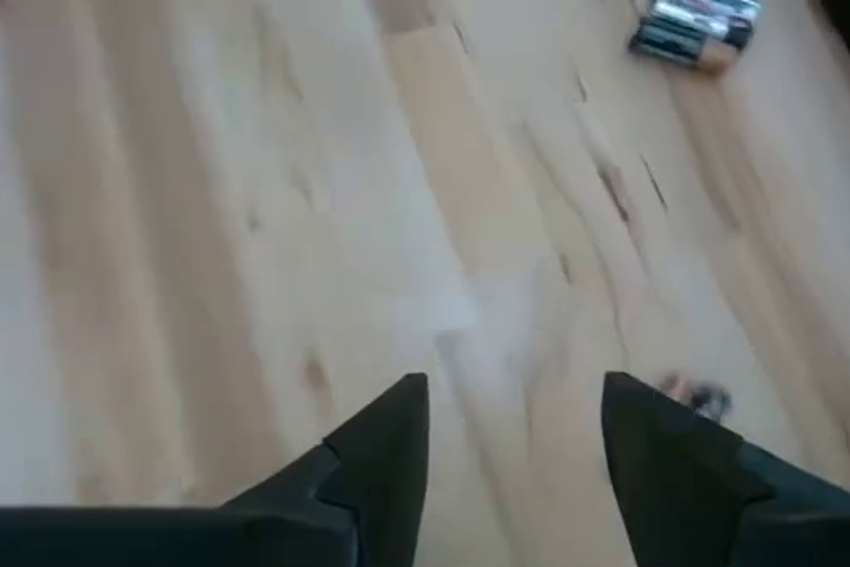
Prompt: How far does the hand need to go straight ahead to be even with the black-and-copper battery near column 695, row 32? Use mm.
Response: 194 millimetres.

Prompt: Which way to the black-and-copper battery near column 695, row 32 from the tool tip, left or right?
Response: Right, as far as I can tell.

